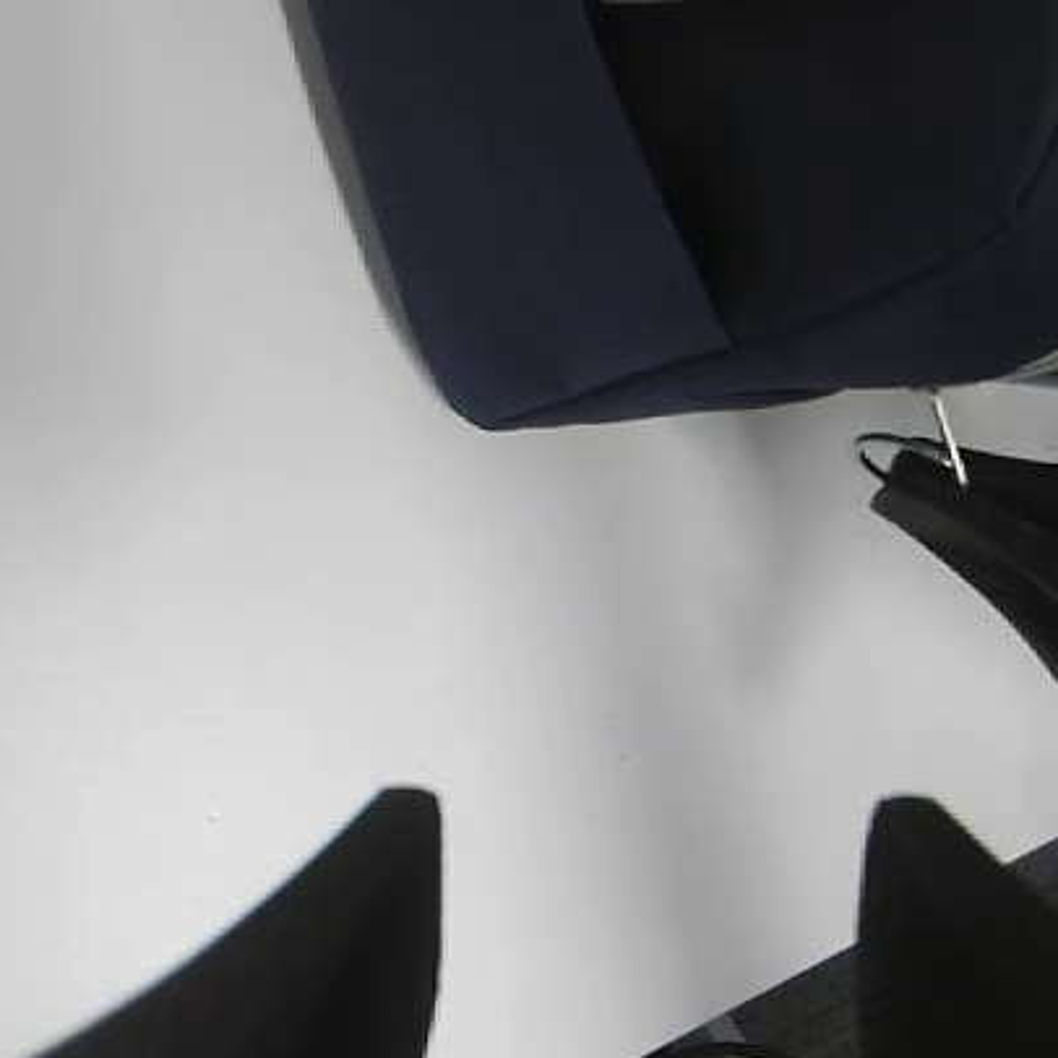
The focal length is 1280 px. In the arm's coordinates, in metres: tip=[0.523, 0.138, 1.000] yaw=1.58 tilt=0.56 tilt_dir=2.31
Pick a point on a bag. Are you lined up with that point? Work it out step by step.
Bag: at (694, 209)
Where the gripper would land: (260, 694)
Offset right in the picture ≈ 0.053 m
Offset up in the picture ≈ 0.099 m
Picture right, in the arm's axes = (cos(yaw), sin(yaw)) = (cos(1.58), sin(1.58)) = (-0.009, 1.000)
Picture up, in the arm's axes = (-sin(yaw), cos(yaw)) = (-1.000, -0.009)
Move = offset right × picture right + offset up × picture up = 0.053 × (-0.009, 1.000) + 0.099 × (-1.000, -0.009) = (-0.099, 0.052) m
Goal = tip + move = (0.523, 0.138) + (-0.099, 0.052) = (0.424, 0.190) m
Length of the move = √((-0.099)² + 0.052²) = 0.112 m
Lined up (within 0.02 m)? 0.112 ≥ 0.02, so no
